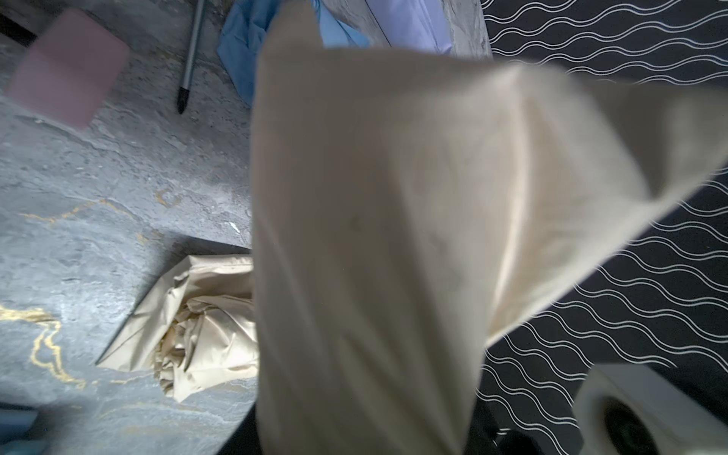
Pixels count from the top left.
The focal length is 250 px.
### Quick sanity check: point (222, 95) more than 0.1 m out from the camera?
Yes.

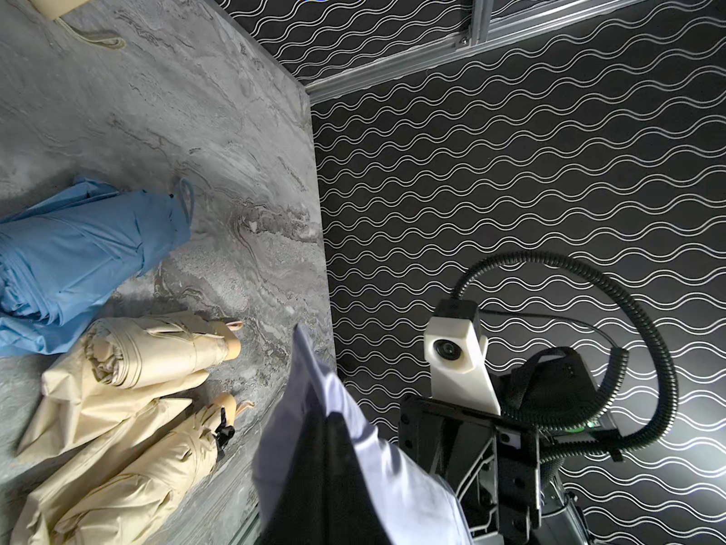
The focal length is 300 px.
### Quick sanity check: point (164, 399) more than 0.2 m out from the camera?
Yes.

